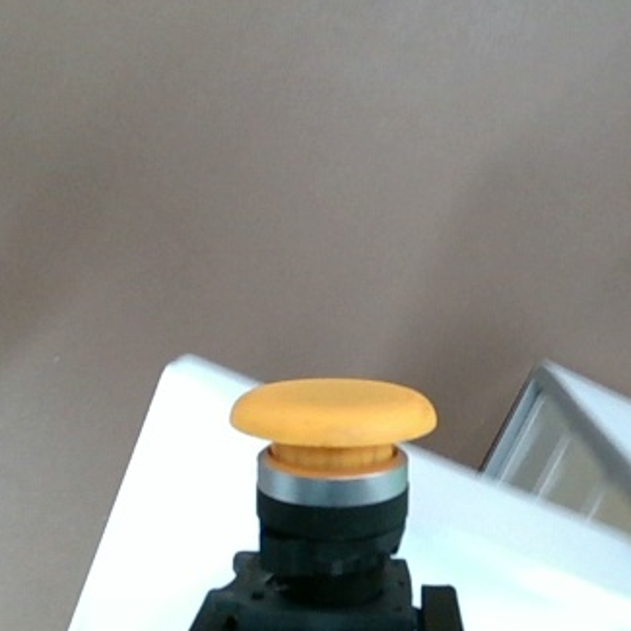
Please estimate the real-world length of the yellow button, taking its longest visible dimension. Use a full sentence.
The actual length of the yellow button is close to 3.7 cm.

